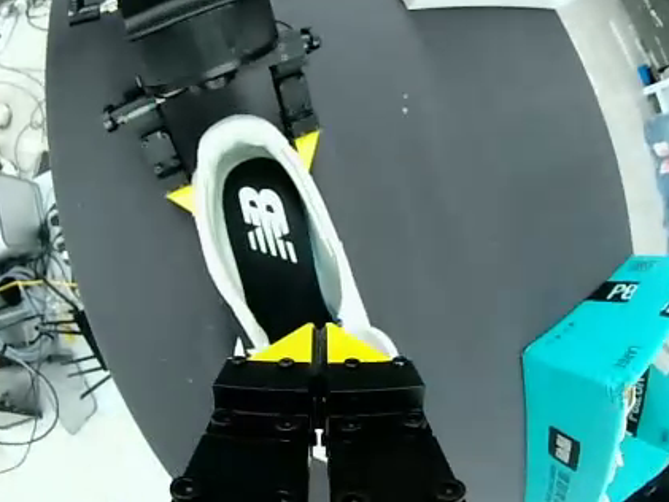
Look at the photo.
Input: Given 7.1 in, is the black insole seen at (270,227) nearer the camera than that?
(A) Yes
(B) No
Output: (B) No
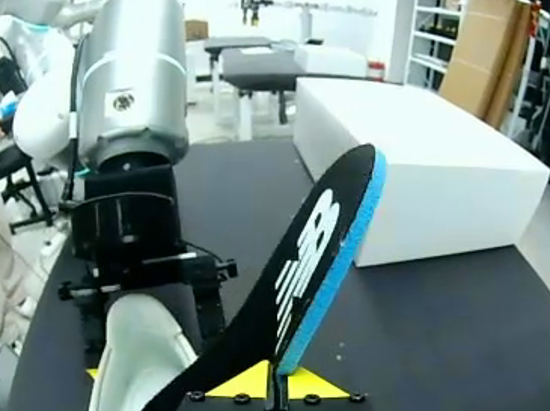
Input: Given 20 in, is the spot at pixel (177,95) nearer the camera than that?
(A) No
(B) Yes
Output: (B) Yes
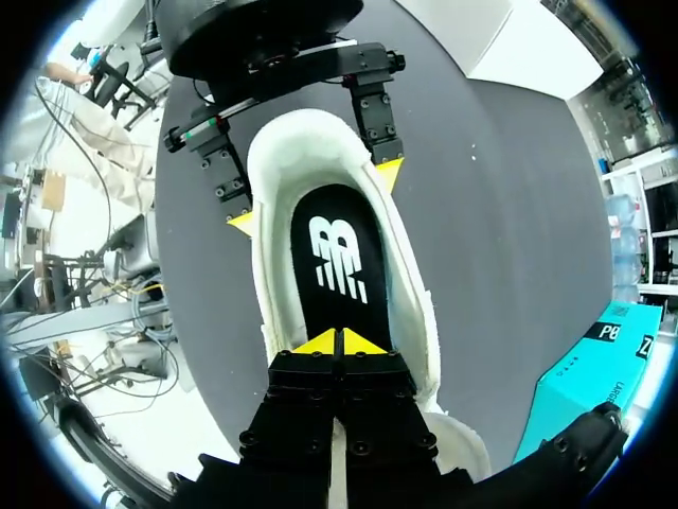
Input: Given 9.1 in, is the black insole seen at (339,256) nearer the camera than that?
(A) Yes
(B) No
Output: (A) Yes
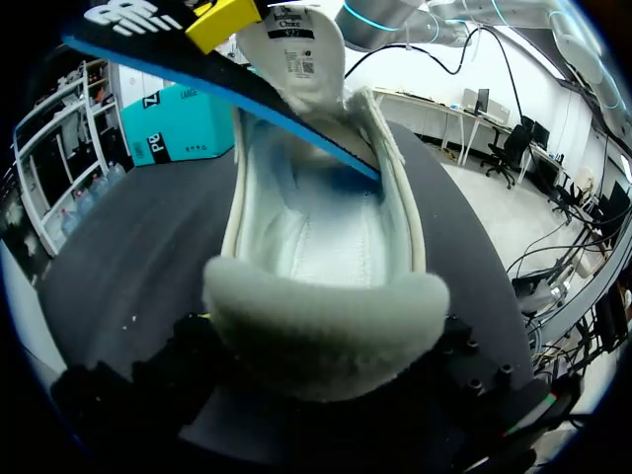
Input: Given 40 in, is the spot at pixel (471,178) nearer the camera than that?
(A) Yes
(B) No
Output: (B) No
